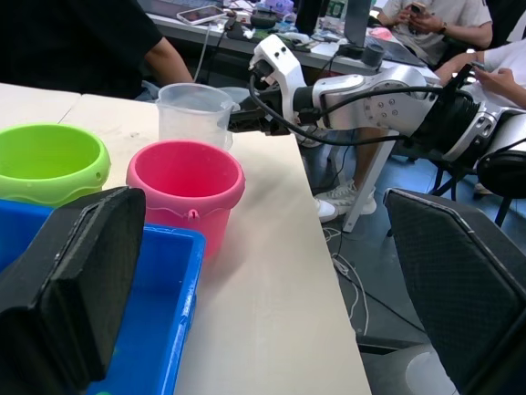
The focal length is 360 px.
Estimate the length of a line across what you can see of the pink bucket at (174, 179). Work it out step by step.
Actual size ≈ 10.0 cm
Endpoints: (134, 156), (229, 211)
Size in pixels = √((229 − 134)² + (211 − 156)²) = 110 px
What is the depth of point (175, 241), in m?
0.279
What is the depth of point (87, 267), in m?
0.062
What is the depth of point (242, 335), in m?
0.311
